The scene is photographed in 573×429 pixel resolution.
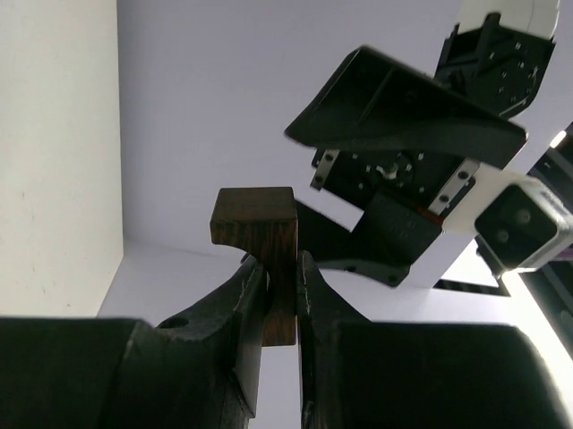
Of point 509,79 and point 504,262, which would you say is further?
point 509,79

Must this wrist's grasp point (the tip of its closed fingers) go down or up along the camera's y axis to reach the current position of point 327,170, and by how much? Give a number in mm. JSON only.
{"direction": "up", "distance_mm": 48}

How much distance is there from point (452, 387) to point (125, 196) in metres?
0.849

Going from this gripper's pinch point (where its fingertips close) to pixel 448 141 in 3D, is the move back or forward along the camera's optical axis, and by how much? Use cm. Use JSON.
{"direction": "forward", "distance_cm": 2.6}

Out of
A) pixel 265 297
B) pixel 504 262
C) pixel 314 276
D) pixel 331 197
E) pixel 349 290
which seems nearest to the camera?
pixel 314 276

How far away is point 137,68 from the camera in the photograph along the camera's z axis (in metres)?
0.604

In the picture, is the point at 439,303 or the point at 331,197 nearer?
the point at 331,197

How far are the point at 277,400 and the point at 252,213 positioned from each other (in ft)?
2.213

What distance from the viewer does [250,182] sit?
78.3 cm

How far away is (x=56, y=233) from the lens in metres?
0.469

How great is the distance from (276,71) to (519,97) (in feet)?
1.449

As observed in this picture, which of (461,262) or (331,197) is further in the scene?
(461,262)

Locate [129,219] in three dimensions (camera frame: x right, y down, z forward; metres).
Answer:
(-0.389, 0.016, 0.830)

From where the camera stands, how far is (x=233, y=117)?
26.73 inches

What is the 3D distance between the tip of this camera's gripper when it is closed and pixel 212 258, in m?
0.806

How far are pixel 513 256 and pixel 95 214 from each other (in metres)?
0.616

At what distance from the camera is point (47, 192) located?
42.5cm

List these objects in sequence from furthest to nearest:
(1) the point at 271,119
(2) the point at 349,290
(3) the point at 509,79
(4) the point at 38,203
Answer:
(2) the point at 349,290, (1) the point at 271,119, (4) the point at 38,203, (3) the point at 509,79

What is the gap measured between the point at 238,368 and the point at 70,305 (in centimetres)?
61.6

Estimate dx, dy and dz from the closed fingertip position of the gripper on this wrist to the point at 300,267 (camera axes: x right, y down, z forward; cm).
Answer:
(0.8, 0.0, -3.1)

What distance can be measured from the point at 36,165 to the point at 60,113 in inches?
2.93

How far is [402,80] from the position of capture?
18.1 centimetres

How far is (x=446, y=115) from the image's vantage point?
181 millimetres

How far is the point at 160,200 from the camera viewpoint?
799 mm

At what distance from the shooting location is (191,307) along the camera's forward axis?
0.281ft

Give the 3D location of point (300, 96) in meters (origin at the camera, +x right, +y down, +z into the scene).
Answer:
(0.012, -0.217, 0.657)

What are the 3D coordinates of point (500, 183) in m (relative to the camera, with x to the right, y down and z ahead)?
(0.131, -0.018, 0.221)
